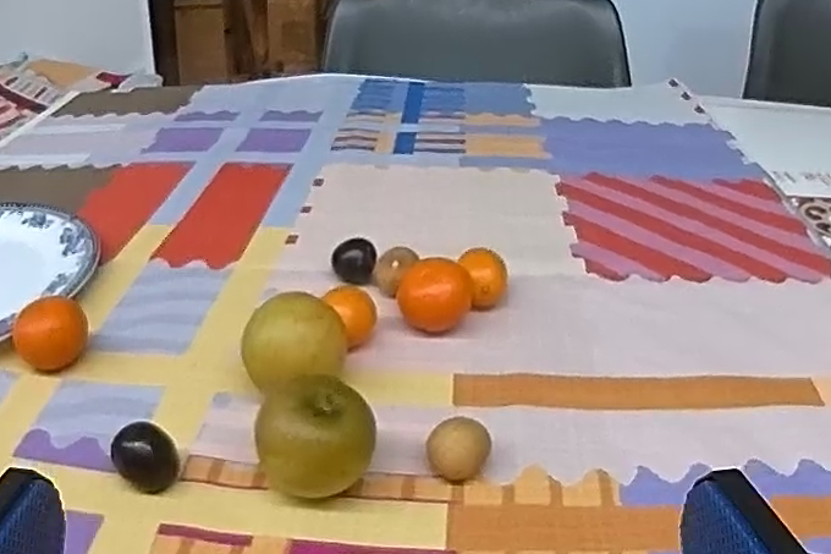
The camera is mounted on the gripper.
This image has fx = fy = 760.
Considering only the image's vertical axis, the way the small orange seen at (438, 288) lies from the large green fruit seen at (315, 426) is up.
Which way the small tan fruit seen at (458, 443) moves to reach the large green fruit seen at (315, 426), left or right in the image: left.
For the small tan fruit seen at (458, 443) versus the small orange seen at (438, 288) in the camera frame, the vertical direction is down.
